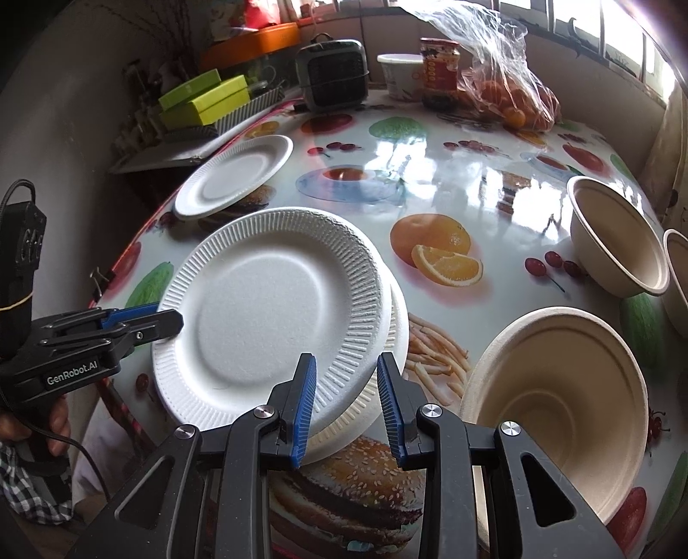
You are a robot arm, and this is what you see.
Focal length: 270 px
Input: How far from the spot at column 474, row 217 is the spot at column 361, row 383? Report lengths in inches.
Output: About 6.9 inches
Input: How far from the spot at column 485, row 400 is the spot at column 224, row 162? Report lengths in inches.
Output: About 16.3 inches
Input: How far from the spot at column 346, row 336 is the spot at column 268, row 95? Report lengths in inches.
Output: About 25.1 inches
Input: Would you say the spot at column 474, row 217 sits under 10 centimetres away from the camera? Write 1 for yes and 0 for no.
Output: 0
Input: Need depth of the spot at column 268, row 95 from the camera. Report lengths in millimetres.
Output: About 493 millimetres
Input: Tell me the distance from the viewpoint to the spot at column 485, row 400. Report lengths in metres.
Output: About 0.102 metres
